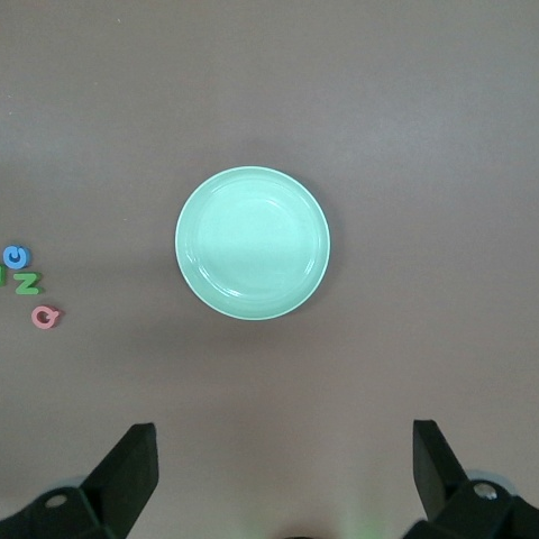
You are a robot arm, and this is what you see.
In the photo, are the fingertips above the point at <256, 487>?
Yes.
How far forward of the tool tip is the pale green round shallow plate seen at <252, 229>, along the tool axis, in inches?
I'd say 16.6 in.
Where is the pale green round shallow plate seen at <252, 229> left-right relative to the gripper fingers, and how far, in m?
Something like 0.066 m left.
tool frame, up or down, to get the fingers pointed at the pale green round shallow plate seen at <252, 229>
It's up.
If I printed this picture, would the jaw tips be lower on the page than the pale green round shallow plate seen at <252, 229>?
Yes.
